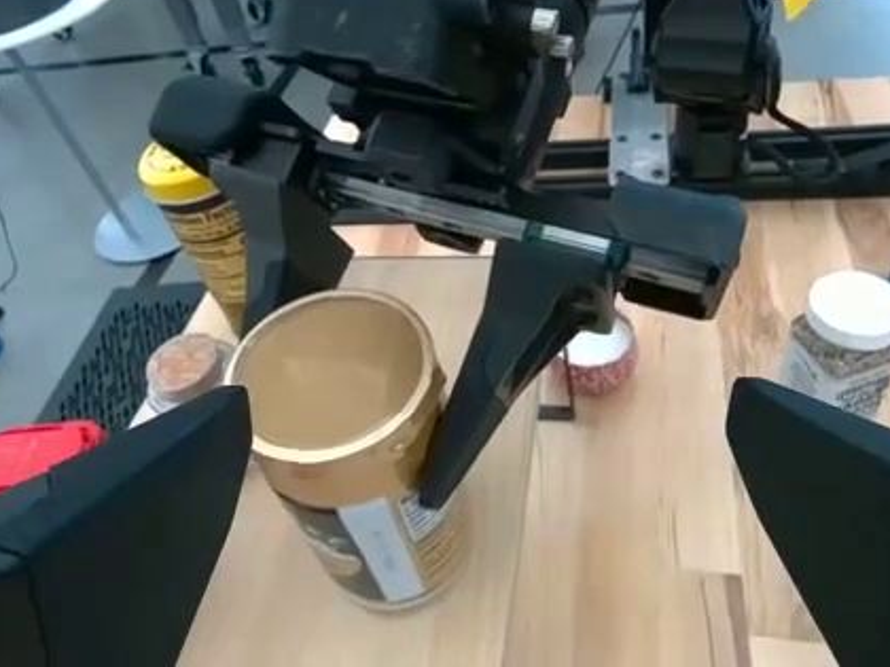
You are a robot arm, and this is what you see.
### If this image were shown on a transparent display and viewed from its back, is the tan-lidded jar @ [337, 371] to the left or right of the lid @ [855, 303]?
right

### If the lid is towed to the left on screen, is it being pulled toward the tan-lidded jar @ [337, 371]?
yes

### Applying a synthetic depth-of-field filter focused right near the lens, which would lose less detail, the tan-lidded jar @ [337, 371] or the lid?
the tan-lidded jar

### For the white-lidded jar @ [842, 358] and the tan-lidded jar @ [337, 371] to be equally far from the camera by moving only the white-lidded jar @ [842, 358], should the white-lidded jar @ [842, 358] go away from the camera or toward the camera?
toward the camera

